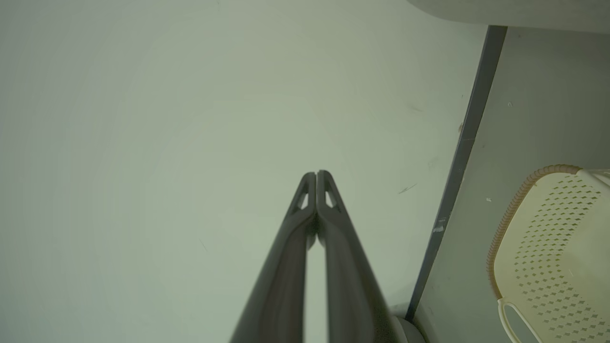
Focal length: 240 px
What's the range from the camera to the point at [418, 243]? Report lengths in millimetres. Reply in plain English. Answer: The range from the camera to the point at [418, 243] is 851 mm.
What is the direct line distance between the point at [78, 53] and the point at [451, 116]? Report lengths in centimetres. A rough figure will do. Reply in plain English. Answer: The real-world distance between the point at [78, 53] and the point at [451, 116] is approximately 78 cm.
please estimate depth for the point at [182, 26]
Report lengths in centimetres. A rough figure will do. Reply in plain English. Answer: In this image, the depth of the point at [182, 26] is roughly 40 cm.
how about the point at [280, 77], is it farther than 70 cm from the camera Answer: no
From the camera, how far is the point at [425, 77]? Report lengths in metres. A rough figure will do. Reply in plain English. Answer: The depth of the point at [425, 77] is 0.51 m.
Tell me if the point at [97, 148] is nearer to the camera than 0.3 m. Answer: no
